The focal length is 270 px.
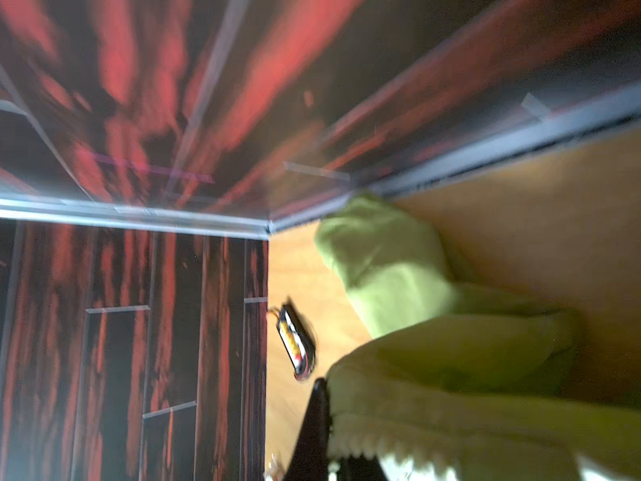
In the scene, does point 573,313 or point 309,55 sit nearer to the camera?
point 309,55

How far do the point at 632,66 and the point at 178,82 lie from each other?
0.321 metres

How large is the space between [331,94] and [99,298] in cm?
67.5

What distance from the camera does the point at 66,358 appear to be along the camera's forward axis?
56.9 cm

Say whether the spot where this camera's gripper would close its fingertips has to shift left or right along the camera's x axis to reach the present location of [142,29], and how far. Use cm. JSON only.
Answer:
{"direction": "left", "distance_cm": 9.8}

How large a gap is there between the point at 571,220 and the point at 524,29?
0.153m

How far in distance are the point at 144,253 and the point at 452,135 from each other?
693mm

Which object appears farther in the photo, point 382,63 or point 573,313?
point 573,313

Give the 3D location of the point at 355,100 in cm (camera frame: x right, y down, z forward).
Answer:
(2.8, -10.4, 21.2)

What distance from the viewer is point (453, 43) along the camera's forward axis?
15.8cm

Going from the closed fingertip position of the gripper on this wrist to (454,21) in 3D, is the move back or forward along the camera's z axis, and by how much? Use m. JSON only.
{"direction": "forward", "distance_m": 0.048}

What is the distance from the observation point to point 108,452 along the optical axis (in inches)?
23.22

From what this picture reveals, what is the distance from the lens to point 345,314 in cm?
46.0

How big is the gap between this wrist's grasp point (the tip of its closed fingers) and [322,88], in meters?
0.185

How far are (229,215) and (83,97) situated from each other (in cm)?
48.4

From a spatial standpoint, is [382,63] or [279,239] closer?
[382,63]

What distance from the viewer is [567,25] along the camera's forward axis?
14.5 cm

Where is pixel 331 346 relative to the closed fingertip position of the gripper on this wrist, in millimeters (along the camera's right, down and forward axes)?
(18, 132, 395)

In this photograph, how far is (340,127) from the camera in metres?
0.253

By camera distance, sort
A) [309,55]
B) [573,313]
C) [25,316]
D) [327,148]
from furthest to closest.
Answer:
[25,316] > [327,148] > [573,313] > [309,55]

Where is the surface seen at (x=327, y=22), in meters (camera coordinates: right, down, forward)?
(0.004, -0.110, 0.143)

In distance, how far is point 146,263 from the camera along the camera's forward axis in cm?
66.2

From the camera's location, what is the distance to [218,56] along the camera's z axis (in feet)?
0.540

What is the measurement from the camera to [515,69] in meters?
0.181

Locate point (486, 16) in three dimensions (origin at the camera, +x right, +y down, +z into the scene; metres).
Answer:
(0.089, -0.113, 0.139)

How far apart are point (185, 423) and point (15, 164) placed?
60.7 centimetres

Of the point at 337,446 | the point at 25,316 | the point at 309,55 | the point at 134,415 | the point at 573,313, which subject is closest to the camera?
the point at 337,446
